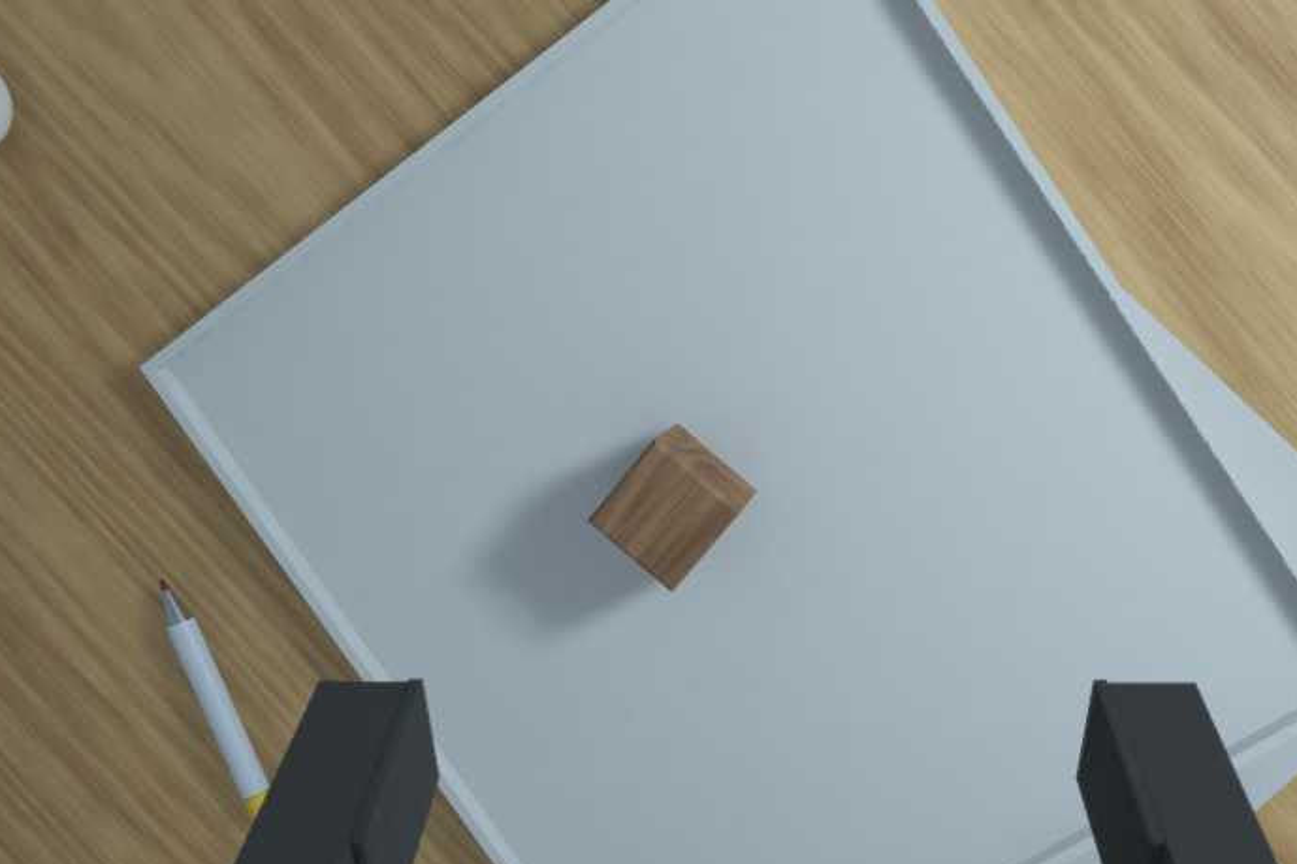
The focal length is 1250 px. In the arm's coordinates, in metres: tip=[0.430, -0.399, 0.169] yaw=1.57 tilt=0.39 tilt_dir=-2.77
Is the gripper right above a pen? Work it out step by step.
Pen: at (215, 701)
Going straight down, the gripper lands at: (877, 426)
Error right in the picture ≈ -0.237 m
Error up in the picture ≈ -0.107 m
Picture right, in the arm's axes = (cos(yaw), sin(yaw)) = (cos(1.57), sin(1.57)) = (0.001, 1.000)
Picture up, in the arm's axes = (-sin(yaw), cos(yaw)) = (-1.000, 0.001)
Move = error right × picture right + error up × picture up = -0.237 × (0.001, 1.000) + (-0.107) × (-1.000, 0.001) = (0.107, -0.237) m
Goal = tip + move = (0.430, -0.399) + (0.107, -0.237) = (0.537, -0.636) m
Distance to move = √(0.107² + (-0.237)²) = 0.260 m
Lined up (within 0.02 m)? 0.260 ≥ 0.02, so no
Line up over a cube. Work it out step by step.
Cube: at (672, 505)
Going straight down, the gripper lands at: (877, 426)
Error right in the picture ≈ -0.061 m
Error up in the picture ≈ -0.021 m
Picture right, in the arm's axes = (cos(yaw), sin(yaw)) = (cos(1.57), sin(1.57)) = (0.001, 1.000)
Picture up, in the arm's axes = (-sin(yaw), cos(yaw)) = (-1.000, 0.001)
Move = error right × picture right + error up × picture up = -0.061 × (0.001, 1.000) + (-0.021) × (-1.000, 0.001) = (0.021, -0.061) m
Goal = tip + move = (0.430, -0.399) + (0.021, -0.061) = (0.451, -0.460) m
Distance to move = √(0.021² + (-0.061)²) = 0.065 m
Already lined up (within 0.02 m)? 0.065 ≥ 0.02, so no
